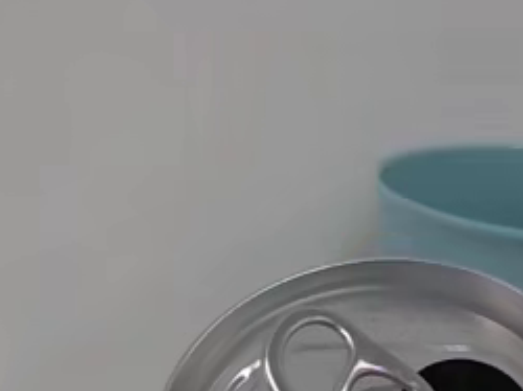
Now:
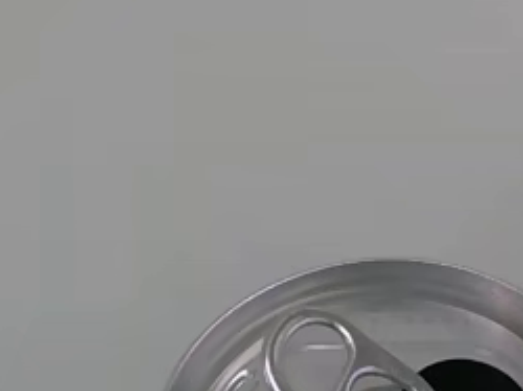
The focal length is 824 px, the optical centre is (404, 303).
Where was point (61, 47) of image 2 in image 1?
out of view
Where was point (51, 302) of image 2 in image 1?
out of view
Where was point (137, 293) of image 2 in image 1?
out of view
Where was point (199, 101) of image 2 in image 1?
out of view
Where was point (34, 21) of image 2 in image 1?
out of view
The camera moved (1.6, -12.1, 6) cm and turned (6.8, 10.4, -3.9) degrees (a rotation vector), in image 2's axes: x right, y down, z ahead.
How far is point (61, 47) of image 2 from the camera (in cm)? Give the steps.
Same point in image 1: out of view, so can't triangulate
Estimated depth ≈ 32.0 cm
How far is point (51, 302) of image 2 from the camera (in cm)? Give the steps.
Same point in image 1: out of view, so can't triangulate
Estimated depth ≈ 34.5 cm
